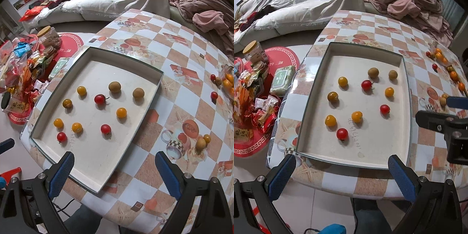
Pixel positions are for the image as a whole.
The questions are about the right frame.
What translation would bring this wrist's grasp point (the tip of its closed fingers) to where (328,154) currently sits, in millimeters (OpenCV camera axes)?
(-33, 31, 75)

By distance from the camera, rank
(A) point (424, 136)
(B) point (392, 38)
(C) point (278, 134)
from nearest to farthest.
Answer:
(C) point (278, 134) → (A) point (424, 136) → (B) point (392, 38)

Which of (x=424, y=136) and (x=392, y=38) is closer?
(x=424, y=136)

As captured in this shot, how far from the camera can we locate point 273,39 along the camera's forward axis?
1032mm

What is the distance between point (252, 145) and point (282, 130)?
37.2 centimetres

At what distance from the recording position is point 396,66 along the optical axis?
0.930 feet

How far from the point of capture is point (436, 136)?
0.769ft

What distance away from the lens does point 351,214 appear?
2.011ft

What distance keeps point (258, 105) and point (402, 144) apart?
548 mm

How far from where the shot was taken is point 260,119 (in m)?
0.350

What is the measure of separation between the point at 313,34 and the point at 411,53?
1.290 metres

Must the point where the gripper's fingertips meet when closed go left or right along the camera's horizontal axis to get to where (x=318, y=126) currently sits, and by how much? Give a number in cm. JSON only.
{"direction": "left", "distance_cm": 5.4}

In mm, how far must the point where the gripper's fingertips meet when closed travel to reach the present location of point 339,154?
83

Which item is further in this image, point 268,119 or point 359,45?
point 268,119

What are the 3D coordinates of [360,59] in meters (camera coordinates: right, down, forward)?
(0.030, -0.161, 0.279)

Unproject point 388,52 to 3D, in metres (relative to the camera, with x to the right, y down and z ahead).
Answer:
(0.107, -0.181, 0.261)

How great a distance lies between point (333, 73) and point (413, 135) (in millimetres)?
245

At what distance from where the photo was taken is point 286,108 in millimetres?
229

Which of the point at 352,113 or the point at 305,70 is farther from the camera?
the point at 305,70

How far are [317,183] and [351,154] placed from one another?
3.61 inches

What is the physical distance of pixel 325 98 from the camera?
236 millimetres

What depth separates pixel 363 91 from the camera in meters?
0.246

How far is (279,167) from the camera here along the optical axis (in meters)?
0.071

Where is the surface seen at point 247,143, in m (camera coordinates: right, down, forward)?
(-0.492, 0.120, 0.348)

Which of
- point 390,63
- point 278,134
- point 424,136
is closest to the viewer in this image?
point 278,134

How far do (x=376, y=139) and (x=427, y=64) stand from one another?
13.90 inches

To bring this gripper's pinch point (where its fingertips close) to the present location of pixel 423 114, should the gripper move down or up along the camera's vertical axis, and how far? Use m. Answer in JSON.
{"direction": "up", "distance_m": 0.045}
